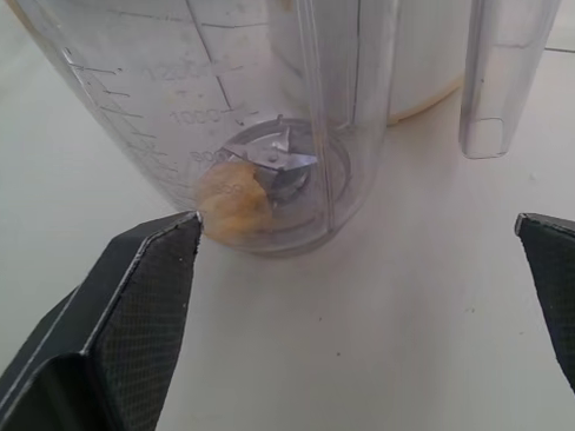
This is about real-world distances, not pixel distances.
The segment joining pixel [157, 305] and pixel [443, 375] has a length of 5.0 inches.
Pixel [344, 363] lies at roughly 7.2 inches from the camera.
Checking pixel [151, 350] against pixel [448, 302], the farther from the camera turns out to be pixel [448, 302].
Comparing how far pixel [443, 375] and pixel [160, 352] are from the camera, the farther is pixel [443, 375].
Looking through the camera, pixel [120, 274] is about 2.7 inches away.
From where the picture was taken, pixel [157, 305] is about 3.0 inches away.
